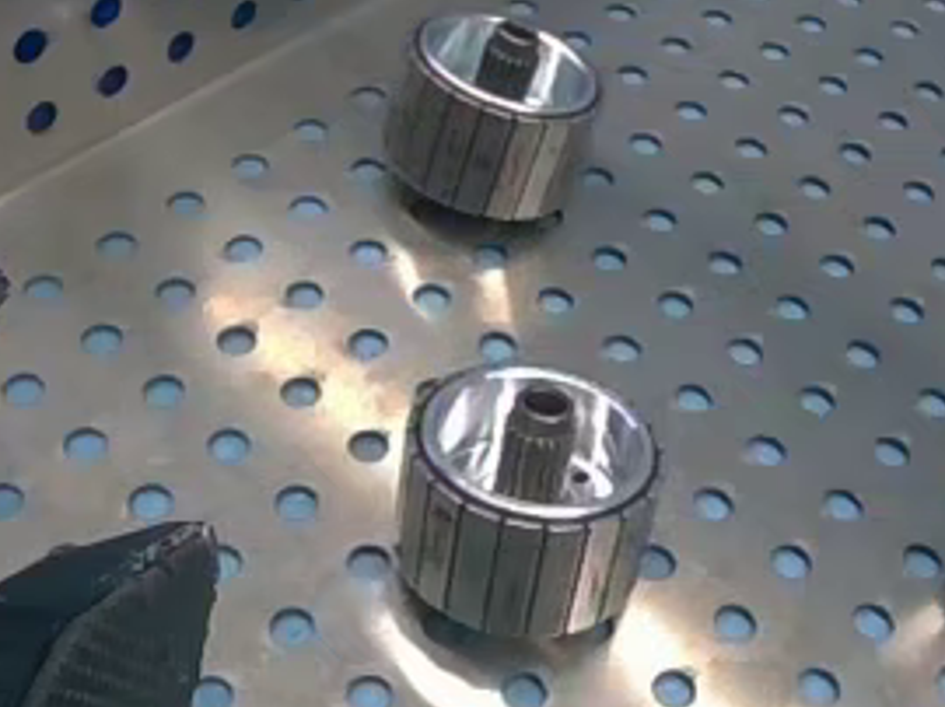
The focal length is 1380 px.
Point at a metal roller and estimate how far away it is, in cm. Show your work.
Pixel: (526, 481)
Edges: (513, 634), (543, 369)
Size in the image = √((543 - 513)² + (634 - 369)²) = 267 px
Actual size ≈ 4.0 cm
Distance from the camera = focal length × actual size / size in the image = 1380 × 4.0 / 267 = 20.7 cm
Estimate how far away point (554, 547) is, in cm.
19.0
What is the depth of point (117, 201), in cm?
25.4
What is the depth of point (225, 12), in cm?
27.0
